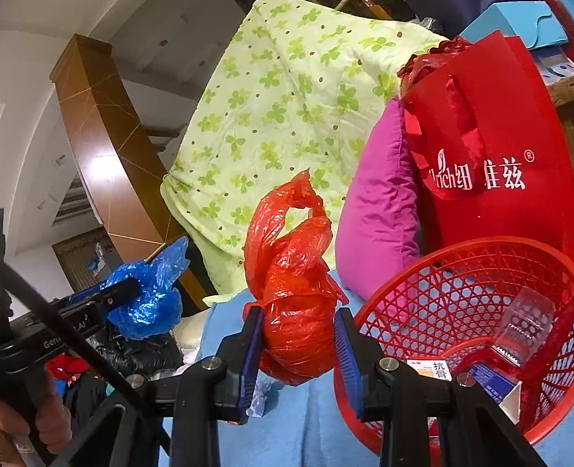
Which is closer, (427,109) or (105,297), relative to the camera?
(105,297)

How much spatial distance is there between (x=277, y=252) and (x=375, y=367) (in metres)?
0.076

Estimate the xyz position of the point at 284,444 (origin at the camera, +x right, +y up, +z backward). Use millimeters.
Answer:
(-6, -298, -285)

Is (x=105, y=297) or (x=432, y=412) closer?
(x=432, y=412)

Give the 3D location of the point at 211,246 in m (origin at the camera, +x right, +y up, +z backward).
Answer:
(-0.390, -0.068, -1.324)

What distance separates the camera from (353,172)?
0.939 meters

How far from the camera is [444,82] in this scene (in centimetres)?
24.6

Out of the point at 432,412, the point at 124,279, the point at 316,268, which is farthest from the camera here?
the point at 124,279

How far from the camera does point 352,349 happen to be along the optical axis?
3.25 inches

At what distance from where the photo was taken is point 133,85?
2.154m

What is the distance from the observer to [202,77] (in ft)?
10.347

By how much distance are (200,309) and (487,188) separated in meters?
1.292

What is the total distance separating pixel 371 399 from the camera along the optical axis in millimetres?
62

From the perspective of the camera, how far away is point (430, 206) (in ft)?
1.349

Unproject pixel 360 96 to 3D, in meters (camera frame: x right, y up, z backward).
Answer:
(0.209, 0.403, -0.673)

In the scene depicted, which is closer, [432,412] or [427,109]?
[432,412]

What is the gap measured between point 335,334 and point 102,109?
173.2 centimetres

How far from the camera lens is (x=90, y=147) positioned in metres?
1.191

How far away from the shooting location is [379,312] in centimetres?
26.6

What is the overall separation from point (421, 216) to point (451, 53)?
33.0 cm

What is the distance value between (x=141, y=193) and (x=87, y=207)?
388.9 centimetres

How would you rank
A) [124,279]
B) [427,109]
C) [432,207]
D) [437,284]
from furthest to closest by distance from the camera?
[432,207], [427,109], [437,284], [124,279]

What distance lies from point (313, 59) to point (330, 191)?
0.551 meters
